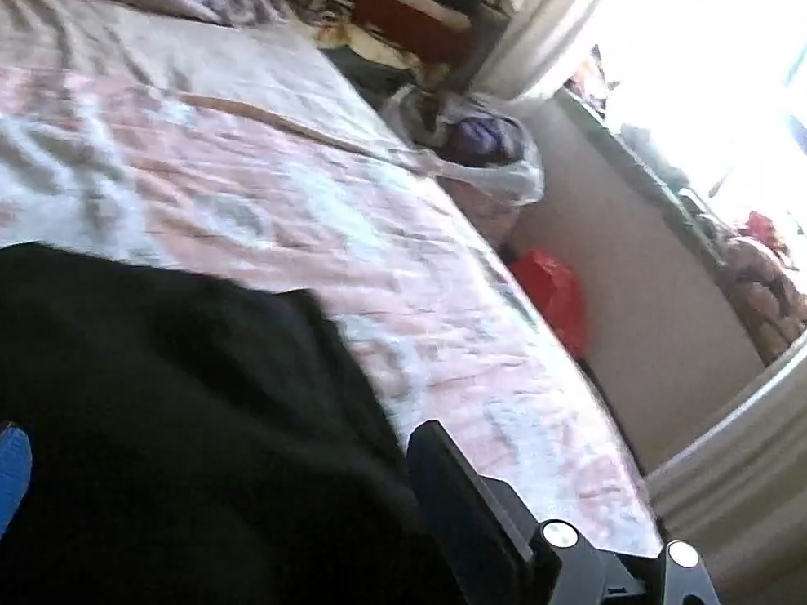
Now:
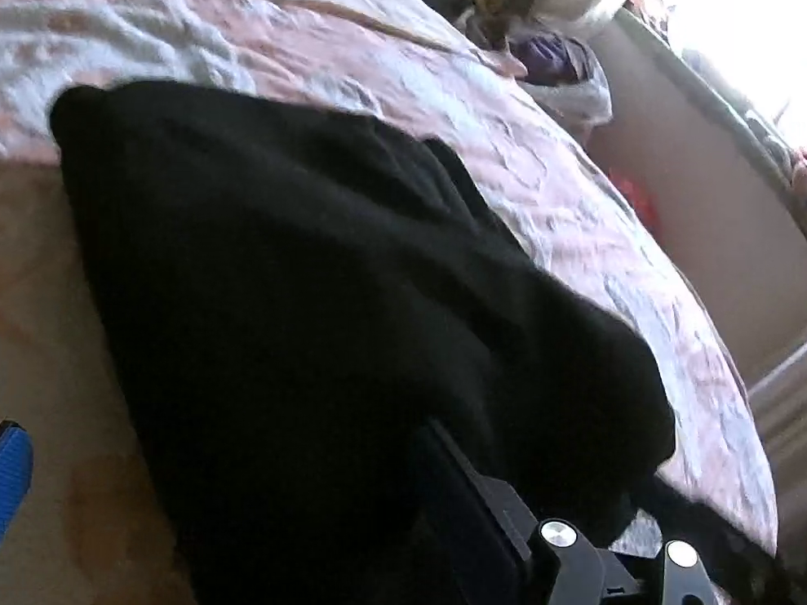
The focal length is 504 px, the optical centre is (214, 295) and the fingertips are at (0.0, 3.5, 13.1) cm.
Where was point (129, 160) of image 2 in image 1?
out of view
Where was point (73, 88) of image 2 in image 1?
out of view
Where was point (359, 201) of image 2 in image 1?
[197, 389]
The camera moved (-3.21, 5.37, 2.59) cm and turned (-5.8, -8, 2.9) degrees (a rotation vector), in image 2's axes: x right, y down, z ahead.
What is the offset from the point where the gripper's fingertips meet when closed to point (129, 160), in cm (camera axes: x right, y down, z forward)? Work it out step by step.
In image 1: out of view, so can't triangulate
Estimated depth ~ 17.2 cm
Right of the camera ~ -3.0 cm
Down from the camera ~ -4.8 cm
Offset = (right, down, depth) - fingertips = (-3.0, -4.8, 17.2) - (0.0, 3.5, 13.1) = (-3.0, -8.3, 4.1) cm
Between the fingers? no
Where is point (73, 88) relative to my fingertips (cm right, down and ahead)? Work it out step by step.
In image 1: out of view, so can't triangulate
Estimated depth ~ 20.6 cm
Right of the camera ~ -6.3 cm
Down from the camera ~ -9.3 cm
Offset = (right, down, depth) - fingertips = (-6.3, -9.3, 20.6) - (0.0, 3.5, 13.1) = (-6.3, -12.8, 7.5) cm
Between the fingers? no
